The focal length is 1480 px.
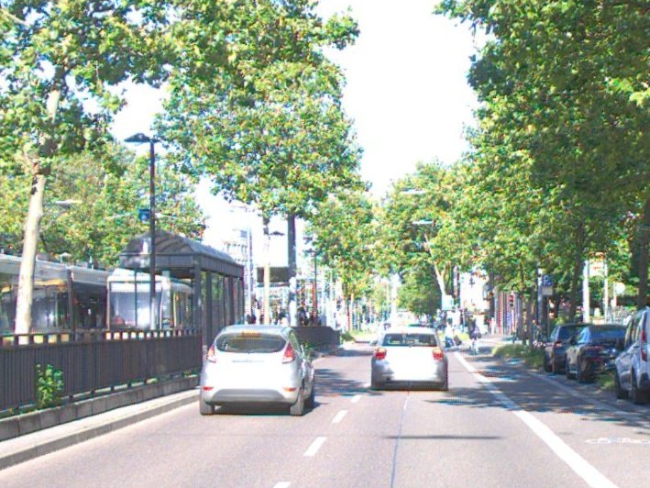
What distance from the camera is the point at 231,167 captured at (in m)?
54.3

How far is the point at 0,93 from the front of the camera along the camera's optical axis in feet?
74.1

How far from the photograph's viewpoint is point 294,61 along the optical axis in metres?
21.5

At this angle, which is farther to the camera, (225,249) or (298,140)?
(298,140)

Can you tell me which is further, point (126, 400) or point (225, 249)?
point (225, 249)

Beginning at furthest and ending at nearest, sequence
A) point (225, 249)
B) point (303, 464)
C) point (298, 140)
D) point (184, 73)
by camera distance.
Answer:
point (298, 140) > point (225, 249) > point (184, 73) > point (303, 464)

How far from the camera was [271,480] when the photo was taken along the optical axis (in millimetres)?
14068

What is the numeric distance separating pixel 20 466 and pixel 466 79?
8.48 m

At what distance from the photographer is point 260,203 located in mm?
55651

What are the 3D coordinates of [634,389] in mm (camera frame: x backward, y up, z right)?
(-28348, -2694, 6025)

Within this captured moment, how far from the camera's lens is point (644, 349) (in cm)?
2780

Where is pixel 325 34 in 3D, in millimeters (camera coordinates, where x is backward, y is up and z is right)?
(-22535, 2994, 19)

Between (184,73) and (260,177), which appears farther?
(260,177)

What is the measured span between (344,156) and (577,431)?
37.6 meters

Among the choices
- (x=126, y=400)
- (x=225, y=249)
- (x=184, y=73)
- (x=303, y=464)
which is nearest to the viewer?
(x=303, y=464)

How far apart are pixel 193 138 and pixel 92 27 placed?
124 ft

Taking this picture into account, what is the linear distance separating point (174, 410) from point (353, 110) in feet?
121

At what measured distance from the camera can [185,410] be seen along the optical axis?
24.4 metres

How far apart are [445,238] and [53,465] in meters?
57.8

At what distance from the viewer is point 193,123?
188 ft

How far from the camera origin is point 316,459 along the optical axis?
16262 millimetres

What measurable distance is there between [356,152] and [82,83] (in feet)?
105

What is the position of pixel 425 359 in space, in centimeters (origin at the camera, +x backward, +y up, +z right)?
(-3279, -243, 223)
